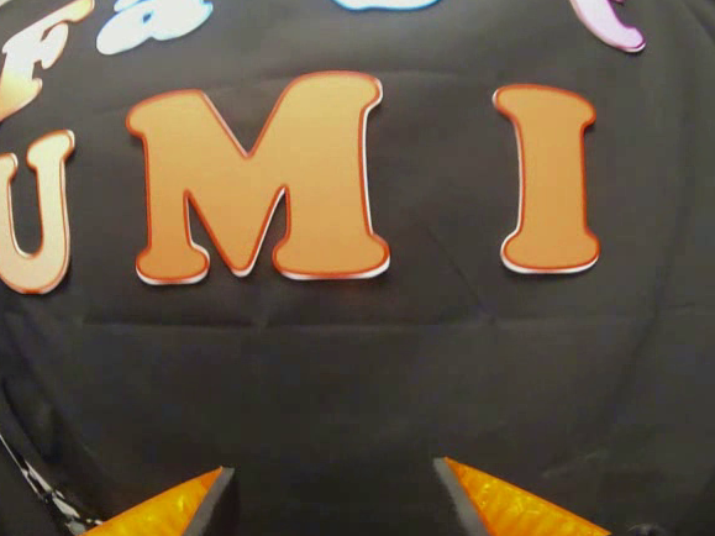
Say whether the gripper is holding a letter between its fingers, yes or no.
No, there is nothing between the gripper's fingers.

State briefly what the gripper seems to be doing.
Facing a display of cut-out letters

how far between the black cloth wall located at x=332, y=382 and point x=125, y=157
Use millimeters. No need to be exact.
502

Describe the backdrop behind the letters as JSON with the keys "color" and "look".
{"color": "black", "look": "creased, sheet-like"}

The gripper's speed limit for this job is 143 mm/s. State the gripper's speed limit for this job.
The gripper's speed limit is 143 mm/s.

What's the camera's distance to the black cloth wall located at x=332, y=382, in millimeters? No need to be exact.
538

